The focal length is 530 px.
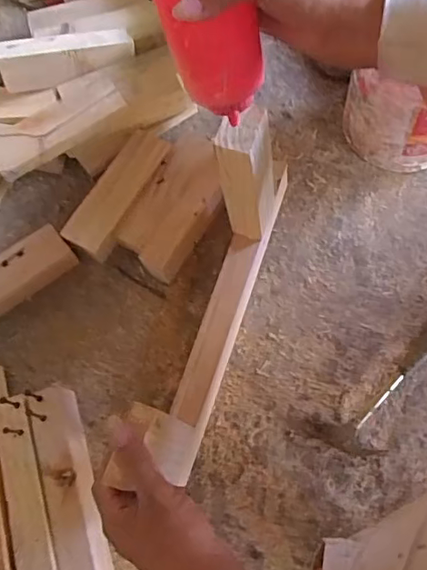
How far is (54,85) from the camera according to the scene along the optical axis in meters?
0.84

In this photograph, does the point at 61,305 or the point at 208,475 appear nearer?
the point at 208,475

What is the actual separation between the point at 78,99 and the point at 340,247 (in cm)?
42.5

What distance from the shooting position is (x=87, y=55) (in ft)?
2.70

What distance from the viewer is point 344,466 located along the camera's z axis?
24.93 inches

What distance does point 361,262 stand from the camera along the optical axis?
2.395 ft

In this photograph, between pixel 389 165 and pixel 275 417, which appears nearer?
pixel 275 417

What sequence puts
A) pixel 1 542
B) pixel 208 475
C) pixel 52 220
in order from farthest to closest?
pixel 52 220
pixel 208 475
pixel 1 542

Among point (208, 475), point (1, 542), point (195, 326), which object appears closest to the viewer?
point (1, 542)

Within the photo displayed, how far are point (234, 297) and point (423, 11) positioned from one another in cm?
42.1

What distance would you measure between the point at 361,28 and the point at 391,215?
41.4 centimetres

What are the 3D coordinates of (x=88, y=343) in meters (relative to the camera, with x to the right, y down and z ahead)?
(-0.165, 0.079, 0.737)

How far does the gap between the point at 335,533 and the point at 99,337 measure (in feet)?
1.29

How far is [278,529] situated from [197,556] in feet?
0.96

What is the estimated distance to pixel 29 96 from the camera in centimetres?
84.4

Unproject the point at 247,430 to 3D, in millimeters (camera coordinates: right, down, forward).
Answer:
(45, 184, 664)

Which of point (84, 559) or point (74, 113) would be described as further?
point (74, 113)

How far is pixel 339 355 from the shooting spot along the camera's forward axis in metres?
0.69

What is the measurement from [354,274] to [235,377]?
0.22 meters

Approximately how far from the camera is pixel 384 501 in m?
0.62

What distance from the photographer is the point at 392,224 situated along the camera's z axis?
2.449 feet

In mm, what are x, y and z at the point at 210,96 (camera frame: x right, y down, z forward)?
(-1, -156, 446)

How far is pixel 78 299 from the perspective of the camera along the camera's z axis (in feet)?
2.47
